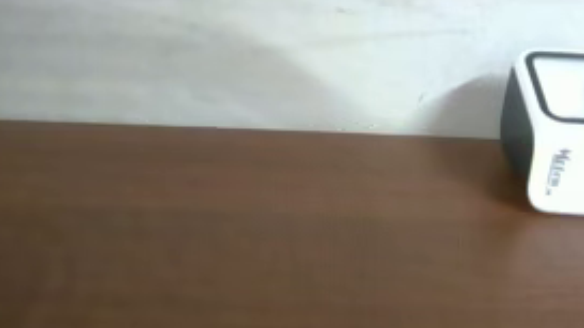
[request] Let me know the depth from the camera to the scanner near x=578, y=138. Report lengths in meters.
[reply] 0.497 m
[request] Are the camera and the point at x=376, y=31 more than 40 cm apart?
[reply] yep
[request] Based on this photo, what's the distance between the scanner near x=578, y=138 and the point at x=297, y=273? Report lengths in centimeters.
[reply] 22.4 cm
